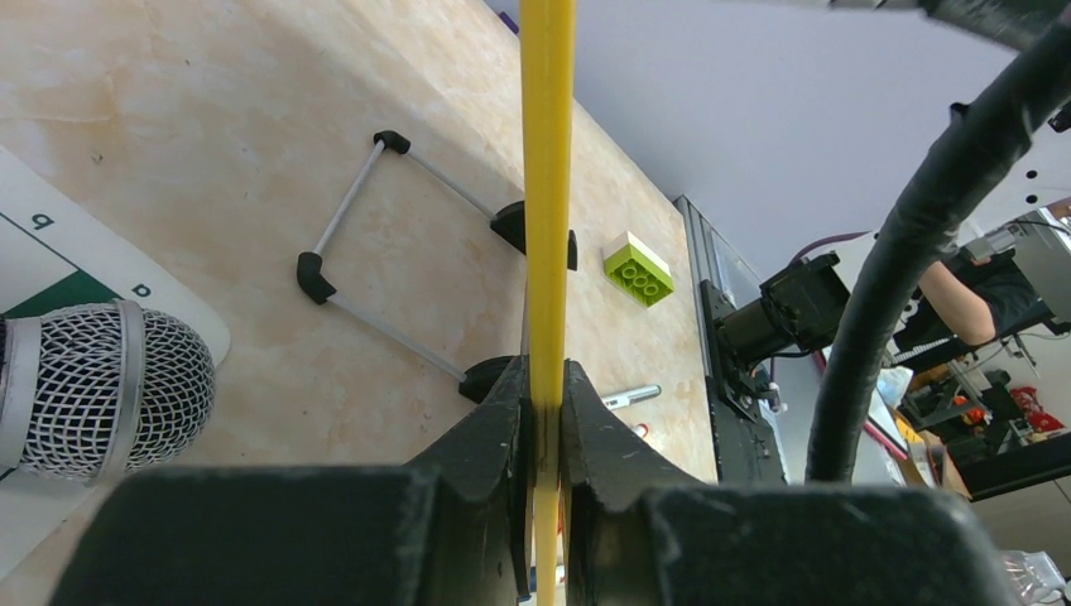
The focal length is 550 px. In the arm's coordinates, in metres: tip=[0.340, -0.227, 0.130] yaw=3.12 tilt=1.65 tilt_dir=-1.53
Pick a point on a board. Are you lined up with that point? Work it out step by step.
Board: pixel (68, 264)
Going straight down, the gripper lands at: (343, 516)
Gap right in the image: about -0.122 m
Gap up in the image: about 0.050 m
Image right, in the arm's axes = (cos(yaw), sin(yaw)) = (cos(3.12), sin(3.12)) = (-1.000, 0.022)
Image up, in the arm's axes = (-sin(yaw), cos(yaw)) = (-0.022, -1.000)
Move = gap right * image right + gap up * image up = -0.122 * (-1.000, 0.022) + 0.050 * (-0.022, -1.000) = (0.121, -0.053) m
New position = tip + move = (0.340, -0.227) + (0.121, -0.053) = (0.461, -0.280) m
Distance to move = sqrt(0.121^2 + (-0.053)^2) = 0.132 m
Lined up (within 0.02 m)? 0.132 >= 0.02, so no
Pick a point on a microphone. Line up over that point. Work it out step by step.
Microphone: pixel (109, 371)
Going straight down, the gripper lands at: (343, 516)
Gap right in the image: about -0.090 m
Gap up in the image: about -0.008 m (measured parallel to the ground, though from here the point appears above the landing spot)
Image right, in the arm's axes = (cos(yaw), sin(yaw)) = (cos(3.12), sin(3.12)) = (-1.000, 0.022)
Image up, in the arm's axes = (-sin(yaw), cos(yaw)) = (-0.022, -1.000)
Move = gap right * image right + gap up * image up = -0.090 * (-1.000, 0.022) + (-0.008) * (-0.022, -1.000) = (0.090, 0.006) m
New position = tip + move = (0.340, -0.227) + (0.090, 0.006) = (0.430, -0.221) m
Distance to move = sqrt(0.090^2 + 0.006^2) = 0.090 m
Lined up before the move (within 0.02 m)? 0.090 >= 0.02, so no
